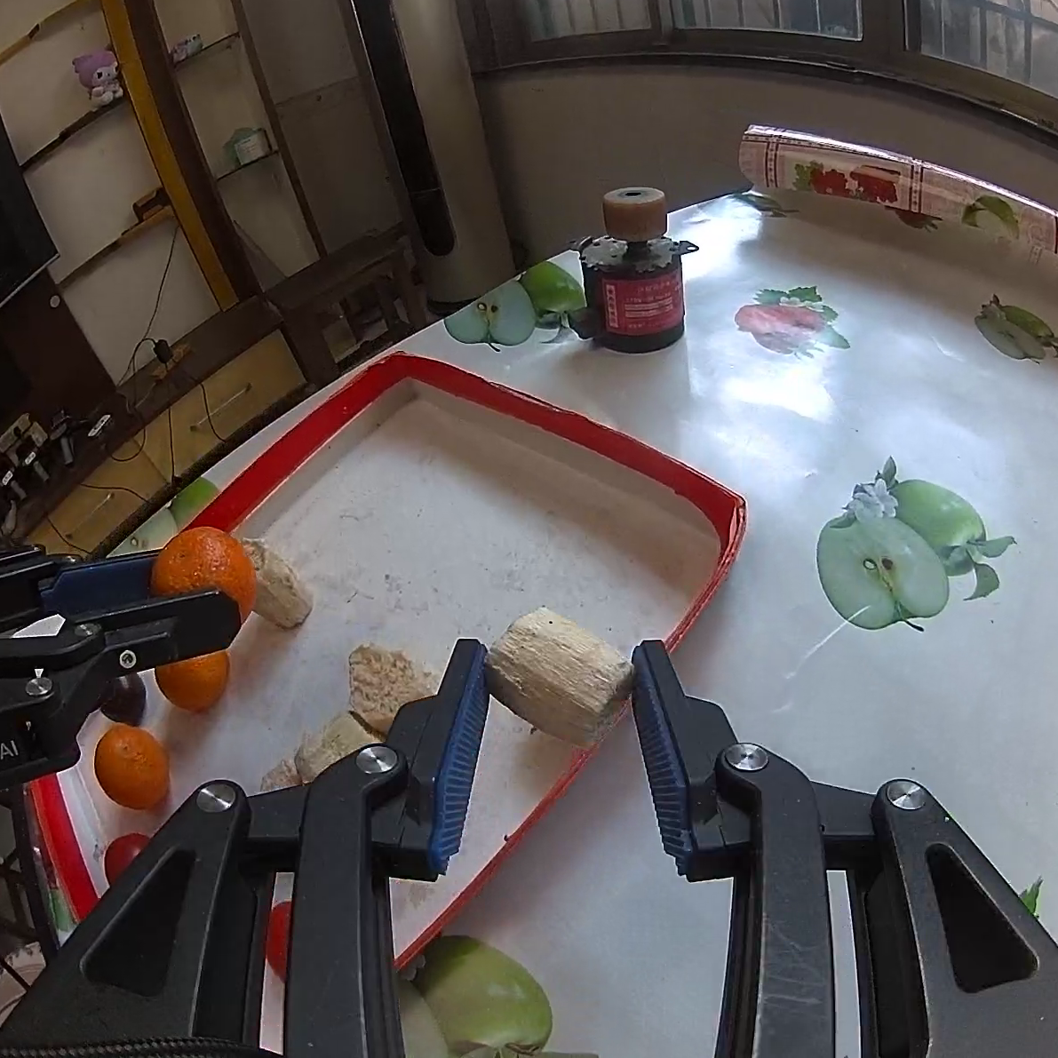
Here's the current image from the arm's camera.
Depth estimate for the pale sugarcane chunk at pixel (331, 739), please. 14.7 cm
Judging by the image, how wide do you think the rough beige chunk at pixel (549, 671) is? 3.0 cm
what depth is the dark fruit at pixel (124, 695) at 18.3 cm
